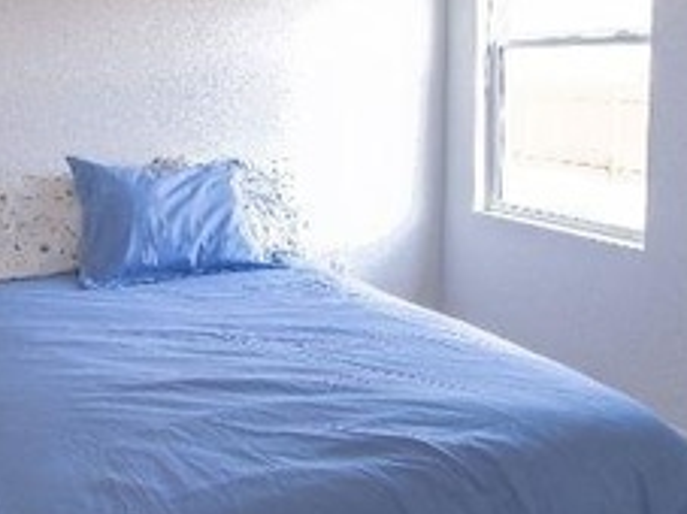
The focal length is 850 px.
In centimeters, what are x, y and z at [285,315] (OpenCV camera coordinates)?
(-18, 16, 246)

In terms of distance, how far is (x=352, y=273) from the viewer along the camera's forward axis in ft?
12.6

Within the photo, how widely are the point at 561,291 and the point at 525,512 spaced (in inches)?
75.7

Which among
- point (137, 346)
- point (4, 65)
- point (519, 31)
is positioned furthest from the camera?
point (519, 31)

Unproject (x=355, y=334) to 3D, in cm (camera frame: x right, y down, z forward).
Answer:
(1, 19, 232)

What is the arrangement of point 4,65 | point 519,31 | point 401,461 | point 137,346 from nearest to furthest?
1. point 401,461
2. point 137,346
3. point 4,65
4. point 519,31

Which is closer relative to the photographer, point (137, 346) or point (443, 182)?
point (137, 346)

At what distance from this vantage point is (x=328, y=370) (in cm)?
204

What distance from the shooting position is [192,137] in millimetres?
3329

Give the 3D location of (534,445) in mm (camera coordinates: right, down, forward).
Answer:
(343, 343, 1750)

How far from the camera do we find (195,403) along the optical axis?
1815 millimetres

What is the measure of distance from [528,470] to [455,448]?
0.47 ft

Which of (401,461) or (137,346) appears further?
(137,346)

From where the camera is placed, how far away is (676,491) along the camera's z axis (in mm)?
1888

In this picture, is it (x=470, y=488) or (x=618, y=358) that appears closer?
(x=470, y=488)

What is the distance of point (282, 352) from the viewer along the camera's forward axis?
2.17 meters

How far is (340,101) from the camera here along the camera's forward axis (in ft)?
12.0

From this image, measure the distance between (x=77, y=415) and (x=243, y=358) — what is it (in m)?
0.49

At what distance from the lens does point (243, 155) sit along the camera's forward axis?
3.47 metres

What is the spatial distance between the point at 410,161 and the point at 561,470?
7.54ft

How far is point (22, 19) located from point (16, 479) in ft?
6.47

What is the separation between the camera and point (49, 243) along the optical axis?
2.84 meters

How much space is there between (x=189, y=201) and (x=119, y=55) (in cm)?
69
